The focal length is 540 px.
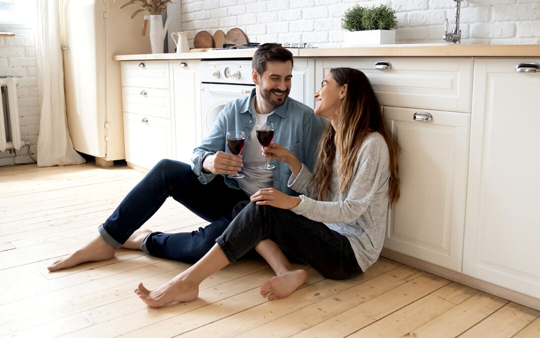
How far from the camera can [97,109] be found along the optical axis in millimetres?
4109

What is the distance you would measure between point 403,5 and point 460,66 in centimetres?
104

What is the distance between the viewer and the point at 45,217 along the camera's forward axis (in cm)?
294

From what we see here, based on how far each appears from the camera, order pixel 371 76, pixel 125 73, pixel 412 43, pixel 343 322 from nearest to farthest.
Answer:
pixel 343 322 → pixel 371 76 → pixel 412 43 → pixel 125 73

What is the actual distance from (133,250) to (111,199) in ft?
3.24

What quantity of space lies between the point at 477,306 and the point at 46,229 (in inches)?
79.9

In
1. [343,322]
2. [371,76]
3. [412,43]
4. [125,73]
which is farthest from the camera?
[125,73]

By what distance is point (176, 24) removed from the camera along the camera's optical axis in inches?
175

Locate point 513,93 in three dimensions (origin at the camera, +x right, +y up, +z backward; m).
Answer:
(0.78, 0.24, -1.74)

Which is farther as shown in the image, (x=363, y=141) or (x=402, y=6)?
(x=402, y=6)

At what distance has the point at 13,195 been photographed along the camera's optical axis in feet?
11.3

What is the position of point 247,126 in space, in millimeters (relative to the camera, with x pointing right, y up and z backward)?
(-96, 179, -2281)

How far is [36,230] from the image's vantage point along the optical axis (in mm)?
2717

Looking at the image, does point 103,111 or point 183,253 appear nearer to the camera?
point 183,253

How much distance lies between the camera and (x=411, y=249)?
2.14 meters

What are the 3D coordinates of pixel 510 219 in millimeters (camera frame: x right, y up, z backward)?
(798, -166, -1799)

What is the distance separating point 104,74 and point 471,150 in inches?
118

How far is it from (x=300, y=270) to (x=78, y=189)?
212 centimetres

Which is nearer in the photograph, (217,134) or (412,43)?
(217,134)

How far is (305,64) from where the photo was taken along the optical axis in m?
2.47

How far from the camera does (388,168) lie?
2.02 meters

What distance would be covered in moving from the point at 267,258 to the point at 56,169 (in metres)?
2.79

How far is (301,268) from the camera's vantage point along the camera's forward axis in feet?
7.14
